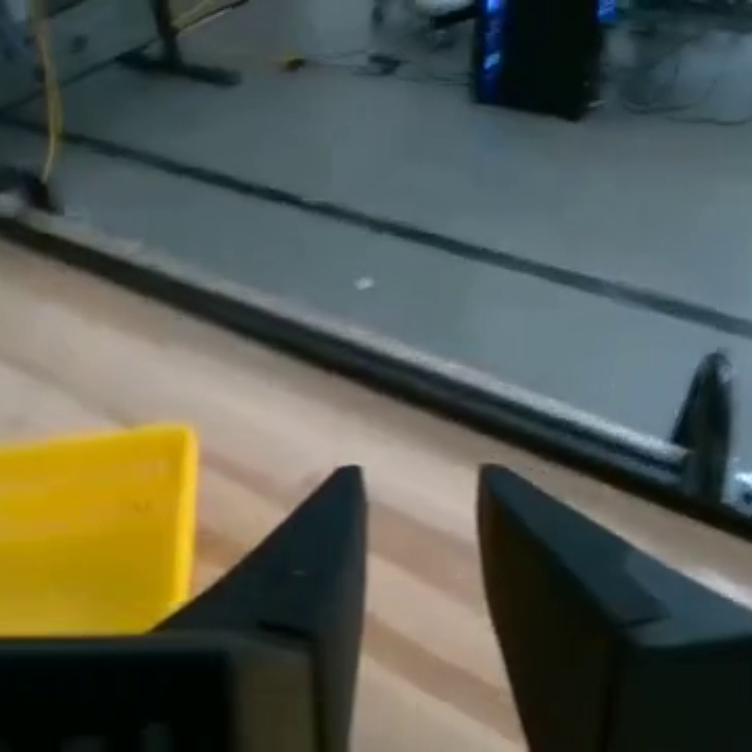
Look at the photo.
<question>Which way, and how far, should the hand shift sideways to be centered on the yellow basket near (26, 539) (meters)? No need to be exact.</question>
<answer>left: 0.18 meters</answer>
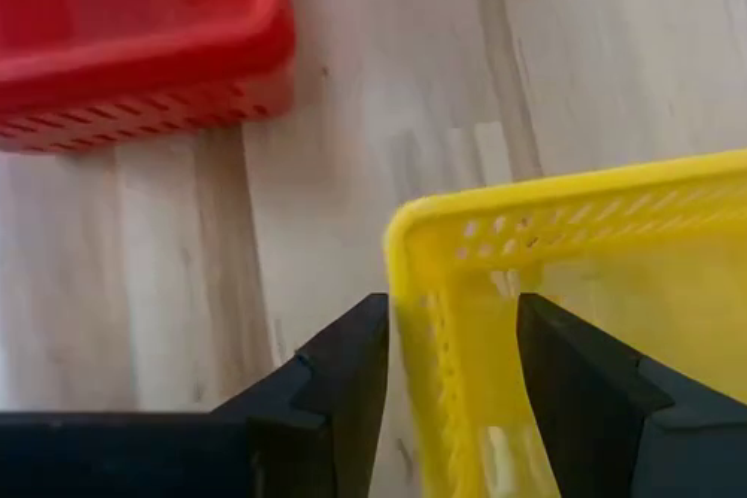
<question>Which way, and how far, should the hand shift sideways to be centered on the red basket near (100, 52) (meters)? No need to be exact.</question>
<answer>left: 0.08 meters</answer>
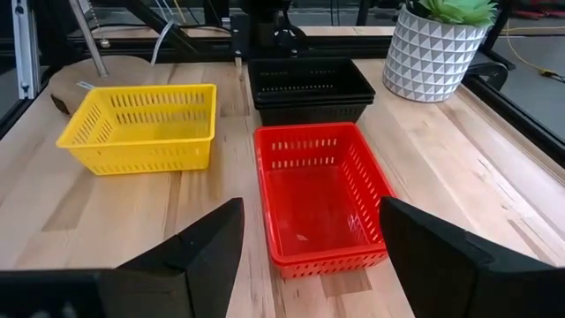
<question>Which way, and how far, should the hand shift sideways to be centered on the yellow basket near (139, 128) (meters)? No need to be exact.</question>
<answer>left: 0.21 meters</answer>
